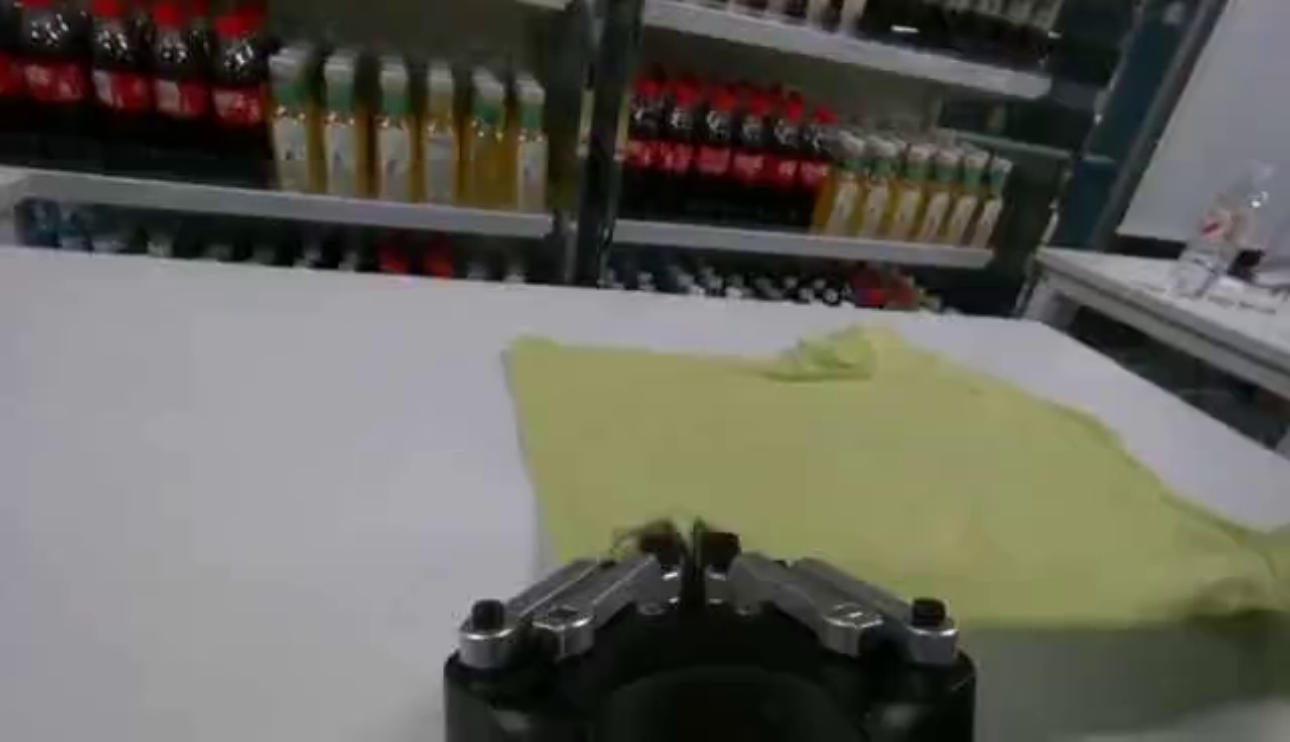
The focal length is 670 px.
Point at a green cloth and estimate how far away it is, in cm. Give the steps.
Position in the image: (875, 460)
Opposite edges: (518, 412), (1225, 522)
Apparent span = √((1225 - 518)² + (522 - 412)²) = 716 px
Actual span ≈ 52.5 cm
Distance = focal length × actual span / apparent span = 670 × 52.5 / 716 = 49.1 cm
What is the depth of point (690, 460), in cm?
45.2
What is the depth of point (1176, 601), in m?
0.398
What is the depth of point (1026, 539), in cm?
43.3
